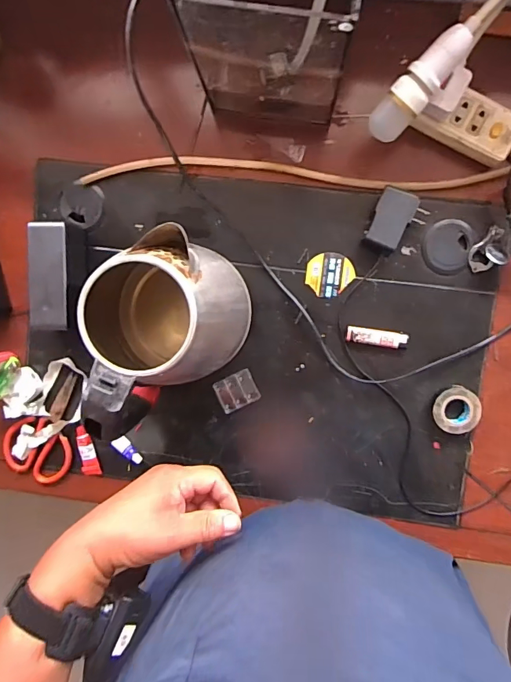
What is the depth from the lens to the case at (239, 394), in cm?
55.8
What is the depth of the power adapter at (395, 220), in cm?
50.9
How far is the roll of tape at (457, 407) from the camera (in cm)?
53.3
